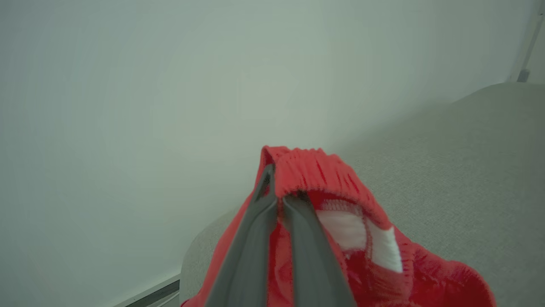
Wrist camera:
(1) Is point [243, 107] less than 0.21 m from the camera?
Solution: nope
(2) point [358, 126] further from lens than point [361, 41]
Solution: yep
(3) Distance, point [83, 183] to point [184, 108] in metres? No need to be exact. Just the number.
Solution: 0.23
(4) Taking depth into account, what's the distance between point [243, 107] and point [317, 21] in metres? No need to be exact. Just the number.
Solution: 0.21
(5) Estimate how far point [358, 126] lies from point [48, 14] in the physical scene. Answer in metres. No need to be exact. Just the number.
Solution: 0.60
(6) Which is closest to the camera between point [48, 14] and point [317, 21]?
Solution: point [48, 14]
